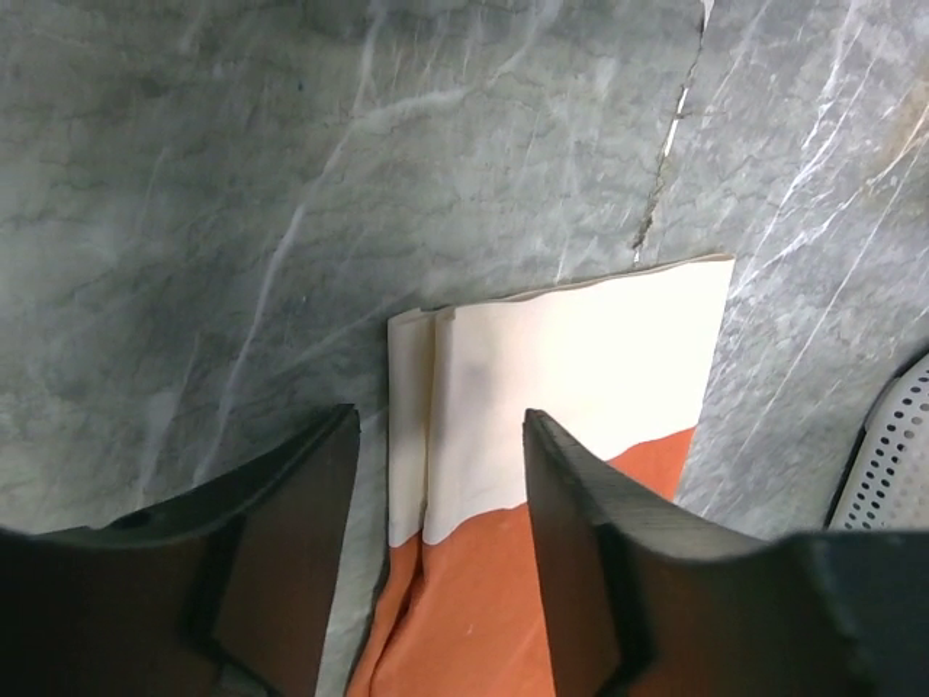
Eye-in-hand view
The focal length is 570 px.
<question>Is the orange fabric at (459, 620) less than 250 millimeters from where the fingers end? True or false?</question>
<answer>True</answer>
